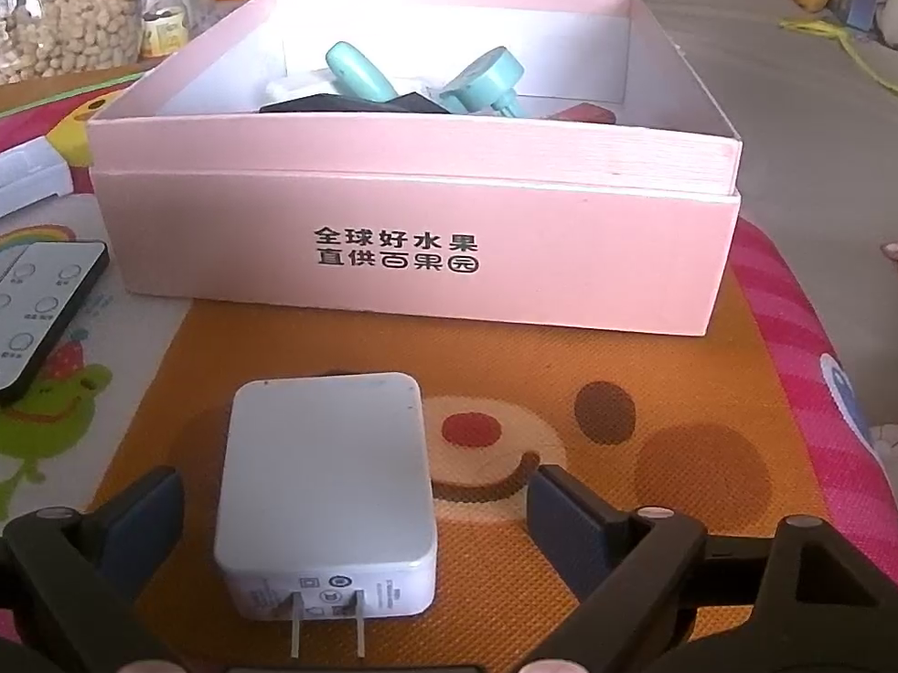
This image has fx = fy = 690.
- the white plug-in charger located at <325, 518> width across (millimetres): 40
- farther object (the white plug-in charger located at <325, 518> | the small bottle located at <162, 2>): small bottle
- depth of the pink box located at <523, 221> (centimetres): 18.7
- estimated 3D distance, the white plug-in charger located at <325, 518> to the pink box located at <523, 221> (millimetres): 105
